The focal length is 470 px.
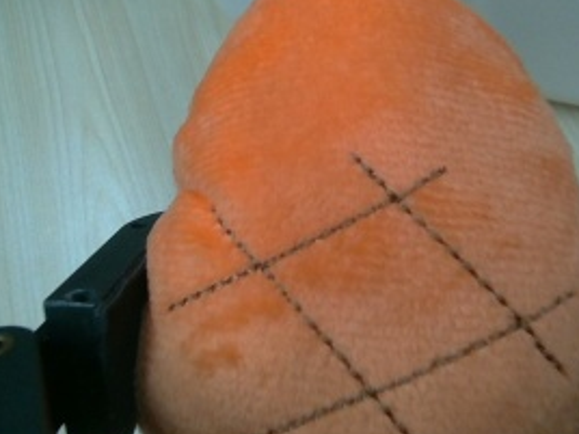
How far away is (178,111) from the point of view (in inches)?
9.57

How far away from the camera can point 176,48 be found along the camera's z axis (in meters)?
0.256

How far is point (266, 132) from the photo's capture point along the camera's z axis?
6.1 cm

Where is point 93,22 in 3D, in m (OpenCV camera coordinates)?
(-0.111, -0.111, 0.266)

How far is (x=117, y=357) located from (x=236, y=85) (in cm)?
4.1

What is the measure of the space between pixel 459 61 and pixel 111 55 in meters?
0.240

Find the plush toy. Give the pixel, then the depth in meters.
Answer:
(368, 236), 0.055 meters

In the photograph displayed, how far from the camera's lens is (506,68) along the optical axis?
64mm

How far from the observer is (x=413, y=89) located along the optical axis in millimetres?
58

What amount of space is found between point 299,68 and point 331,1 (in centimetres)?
1.1

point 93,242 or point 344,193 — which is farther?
point 93,242

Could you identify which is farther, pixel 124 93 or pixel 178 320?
pixel 124 93

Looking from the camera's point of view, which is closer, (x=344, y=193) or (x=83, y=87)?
(x=344, y=193)

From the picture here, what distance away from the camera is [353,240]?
0.056m

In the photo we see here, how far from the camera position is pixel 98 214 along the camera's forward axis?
227mm

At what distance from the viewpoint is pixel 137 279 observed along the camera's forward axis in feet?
0.232

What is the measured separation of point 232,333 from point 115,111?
21.6 cm

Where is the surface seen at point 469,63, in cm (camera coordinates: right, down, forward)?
(2.4, -2.1, 6.1)
